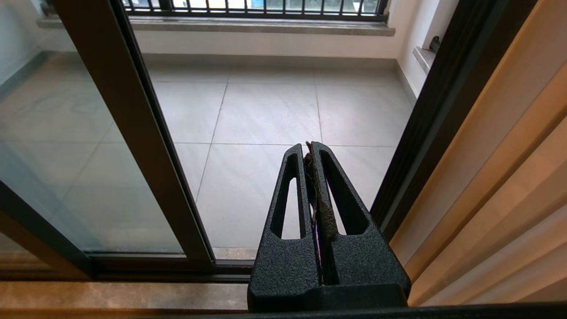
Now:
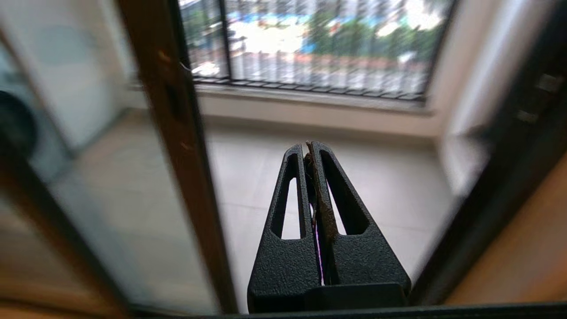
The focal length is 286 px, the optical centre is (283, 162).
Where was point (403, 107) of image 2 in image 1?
[365, 26]
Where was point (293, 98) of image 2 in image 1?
[244, 24]
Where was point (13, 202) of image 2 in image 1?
out of view
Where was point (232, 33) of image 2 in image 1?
out of view
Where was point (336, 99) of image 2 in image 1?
[293, 22]
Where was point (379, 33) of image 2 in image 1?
out of view
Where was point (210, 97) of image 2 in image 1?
[148, 30]
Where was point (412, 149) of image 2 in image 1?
[374, 72]
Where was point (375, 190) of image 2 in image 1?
[341, 114]
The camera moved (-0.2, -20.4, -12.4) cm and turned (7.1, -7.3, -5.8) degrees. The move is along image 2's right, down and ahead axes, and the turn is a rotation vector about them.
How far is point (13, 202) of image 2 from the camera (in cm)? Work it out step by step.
Match in image 1: out of view, so can't triangulate
Depth ≈ 67.3 cm
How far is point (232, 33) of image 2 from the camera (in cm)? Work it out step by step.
Match in image 1: out of view, so can't triangulate
Depth ≈ 197.2 cm
